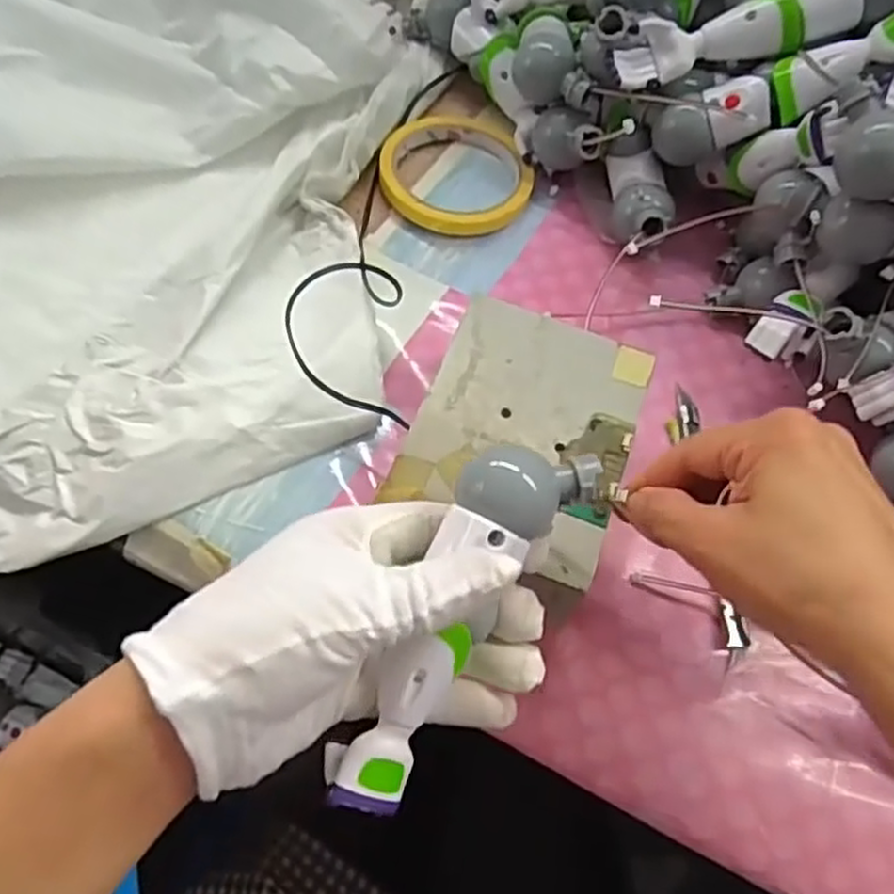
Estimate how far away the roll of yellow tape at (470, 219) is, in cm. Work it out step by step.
Endpoints: (379, 175), (535, 176)
True size ≈ 9.7 cm
Size in the image = sqrt((535 - 379)^2 + (176 - 175)^2) = 156 px
Focal length ≈ 750 px
Depth = focal length * true size / size in the image = 750 * 9.7 / 156 = 46.6 cm
